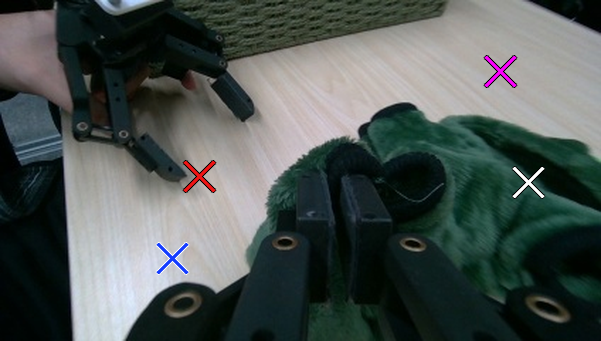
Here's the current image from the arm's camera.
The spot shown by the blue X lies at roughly 20 centimeters from the camera.
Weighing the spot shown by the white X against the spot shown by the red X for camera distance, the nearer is the spot shown by the white X.
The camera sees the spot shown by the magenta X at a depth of 33 centimeters.
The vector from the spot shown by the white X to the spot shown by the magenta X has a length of 21 centimeters.
